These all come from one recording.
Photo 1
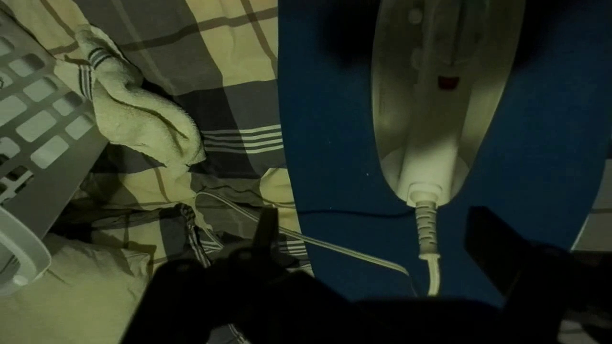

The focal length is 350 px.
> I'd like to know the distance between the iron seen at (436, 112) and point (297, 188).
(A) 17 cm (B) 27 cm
B
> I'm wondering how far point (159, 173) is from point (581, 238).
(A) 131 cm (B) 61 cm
B
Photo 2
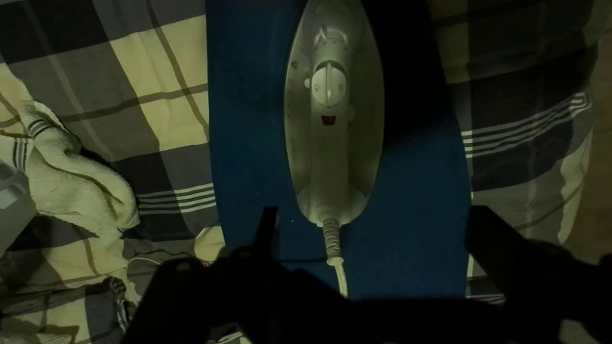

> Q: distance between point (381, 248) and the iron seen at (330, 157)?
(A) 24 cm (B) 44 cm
A
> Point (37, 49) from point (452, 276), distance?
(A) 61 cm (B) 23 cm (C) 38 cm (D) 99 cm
A
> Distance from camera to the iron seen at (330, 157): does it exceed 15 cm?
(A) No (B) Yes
B
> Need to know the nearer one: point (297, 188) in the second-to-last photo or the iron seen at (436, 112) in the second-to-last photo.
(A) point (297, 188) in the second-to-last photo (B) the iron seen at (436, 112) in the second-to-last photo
B
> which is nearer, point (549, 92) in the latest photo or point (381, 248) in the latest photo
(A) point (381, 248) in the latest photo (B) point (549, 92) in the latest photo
B
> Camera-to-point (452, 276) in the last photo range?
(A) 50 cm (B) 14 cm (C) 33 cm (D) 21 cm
A
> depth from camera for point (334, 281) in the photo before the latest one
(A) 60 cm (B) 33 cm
A
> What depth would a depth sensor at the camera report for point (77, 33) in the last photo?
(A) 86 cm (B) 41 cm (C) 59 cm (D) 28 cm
B
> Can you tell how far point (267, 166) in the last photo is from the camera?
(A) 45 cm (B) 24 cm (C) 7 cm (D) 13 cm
A
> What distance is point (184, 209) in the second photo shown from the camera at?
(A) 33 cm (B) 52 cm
B
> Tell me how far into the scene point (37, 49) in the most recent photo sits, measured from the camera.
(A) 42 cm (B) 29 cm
A
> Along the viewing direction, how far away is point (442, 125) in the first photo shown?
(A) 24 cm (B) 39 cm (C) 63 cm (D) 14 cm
A
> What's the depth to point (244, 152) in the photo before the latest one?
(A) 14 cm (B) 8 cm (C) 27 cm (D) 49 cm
D
